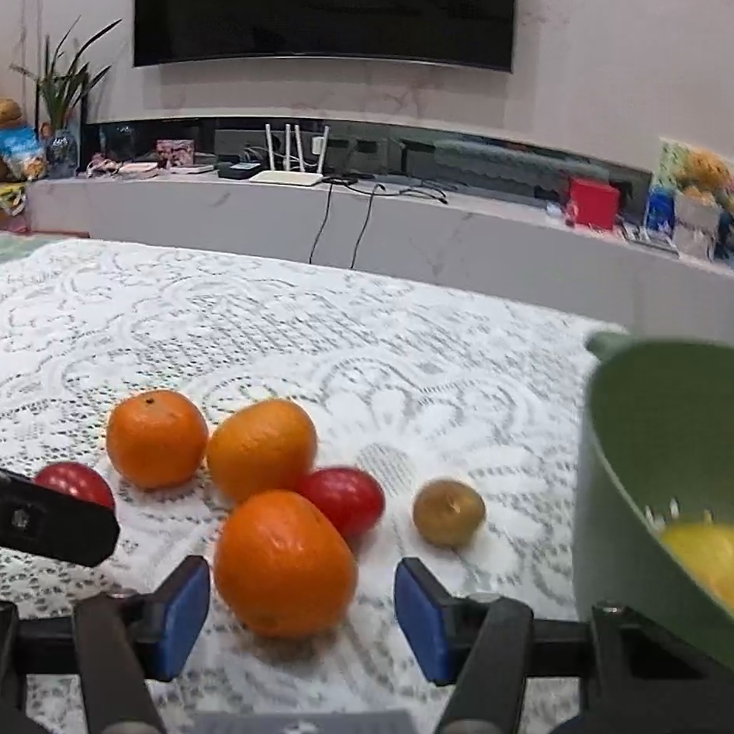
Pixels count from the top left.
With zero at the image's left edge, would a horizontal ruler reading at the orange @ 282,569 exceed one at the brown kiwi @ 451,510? no
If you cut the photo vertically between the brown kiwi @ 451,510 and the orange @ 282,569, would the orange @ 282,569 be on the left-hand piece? yes
